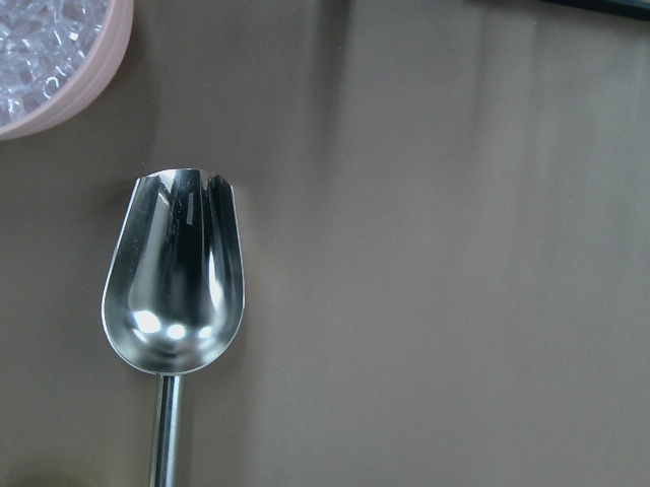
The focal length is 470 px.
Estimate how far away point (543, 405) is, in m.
0.362
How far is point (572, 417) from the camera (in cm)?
36.3
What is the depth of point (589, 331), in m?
0.359
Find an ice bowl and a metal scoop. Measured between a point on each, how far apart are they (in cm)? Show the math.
Ice bowl: pixel (61, 61), depth ≈ 28.5 cm
Metal scoop: pixel (177, 273), depth ≈ 32.6 cm
Offset in the image plane ≈ 14.4 cm
Depth offset = 32.6 - 28.5 = 4.1 cm
Total distance = √(offset in the image plane² + depth offset²) = √(14.4² + 4.1²) = 15.0 cm
